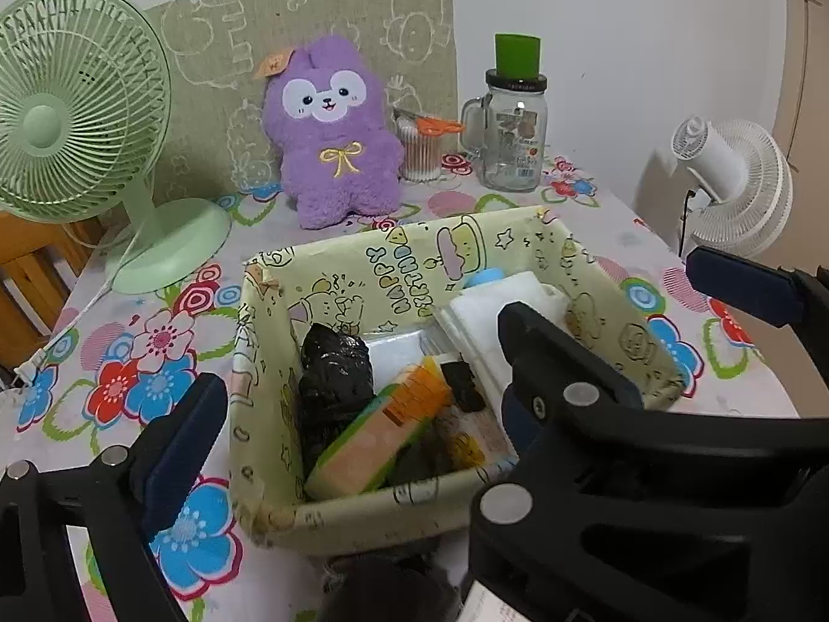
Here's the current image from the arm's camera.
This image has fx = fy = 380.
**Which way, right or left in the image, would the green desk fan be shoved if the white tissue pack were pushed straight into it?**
left

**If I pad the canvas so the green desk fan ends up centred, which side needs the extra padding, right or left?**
left

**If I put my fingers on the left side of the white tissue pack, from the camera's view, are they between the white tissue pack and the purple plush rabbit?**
yes

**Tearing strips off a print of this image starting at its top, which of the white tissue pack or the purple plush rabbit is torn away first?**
the purple plush rabbit

